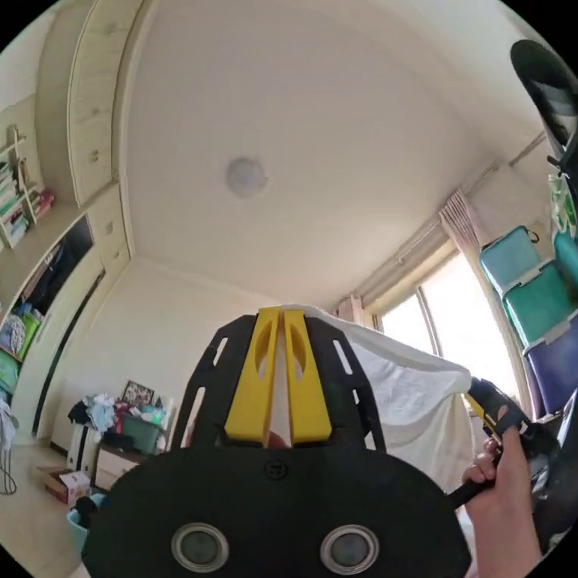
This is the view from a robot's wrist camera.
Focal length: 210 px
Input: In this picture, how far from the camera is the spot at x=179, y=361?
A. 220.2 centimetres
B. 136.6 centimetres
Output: A
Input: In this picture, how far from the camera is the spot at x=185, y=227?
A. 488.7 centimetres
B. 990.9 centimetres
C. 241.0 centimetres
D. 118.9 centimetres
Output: C
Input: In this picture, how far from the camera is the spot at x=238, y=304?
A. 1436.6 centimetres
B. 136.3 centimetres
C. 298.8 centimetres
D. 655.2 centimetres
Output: C
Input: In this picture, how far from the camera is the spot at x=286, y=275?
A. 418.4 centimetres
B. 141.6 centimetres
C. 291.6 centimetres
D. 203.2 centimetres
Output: C
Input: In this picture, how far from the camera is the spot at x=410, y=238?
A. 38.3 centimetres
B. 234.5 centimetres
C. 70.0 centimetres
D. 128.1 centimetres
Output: B
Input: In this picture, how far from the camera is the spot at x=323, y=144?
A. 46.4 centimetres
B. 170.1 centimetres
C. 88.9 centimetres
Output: B
